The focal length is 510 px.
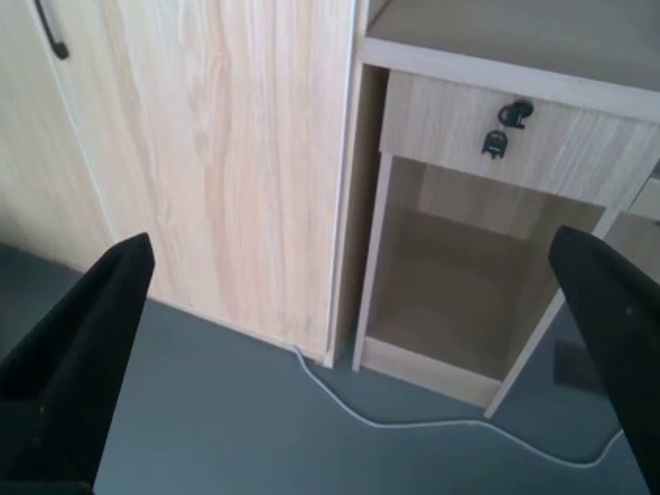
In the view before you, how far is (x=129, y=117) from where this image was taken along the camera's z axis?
67.6 cm

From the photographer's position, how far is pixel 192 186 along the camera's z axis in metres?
0.725

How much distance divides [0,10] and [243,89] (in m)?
0.332

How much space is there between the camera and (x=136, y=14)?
1.891 ft

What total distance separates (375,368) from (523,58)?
2.006ft

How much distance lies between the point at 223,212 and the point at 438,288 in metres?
0.443

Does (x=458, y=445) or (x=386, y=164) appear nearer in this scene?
(x=386, y=164)

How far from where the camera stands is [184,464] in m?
0.828

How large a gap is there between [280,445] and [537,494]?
431 mm

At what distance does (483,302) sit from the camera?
0.957 meters

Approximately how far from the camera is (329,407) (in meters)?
0.918

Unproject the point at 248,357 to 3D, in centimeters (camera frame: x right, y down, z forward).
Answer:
(-15.4, 20.7, 96.5)

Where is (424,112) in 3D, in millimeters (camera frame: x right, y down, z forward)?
(100, -144, 562)

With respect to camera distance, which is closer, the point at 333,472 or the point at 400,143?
the point at 400,143

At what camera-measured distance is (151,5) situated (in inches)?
22.17

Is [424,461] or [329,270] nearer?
[329,270]

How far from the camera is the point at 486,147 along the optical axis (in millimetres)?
548
